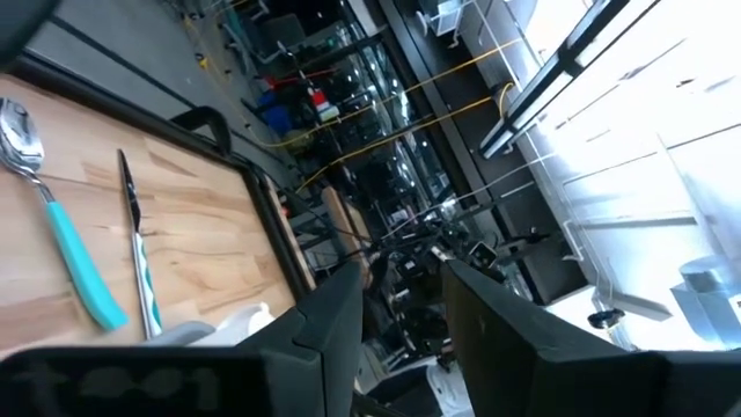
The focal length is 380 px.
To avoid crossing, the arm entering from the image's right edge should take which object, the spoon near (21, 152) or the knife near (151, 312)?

the knife

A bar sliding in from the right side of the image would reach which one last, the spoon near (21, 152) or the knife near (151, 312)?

the spoon

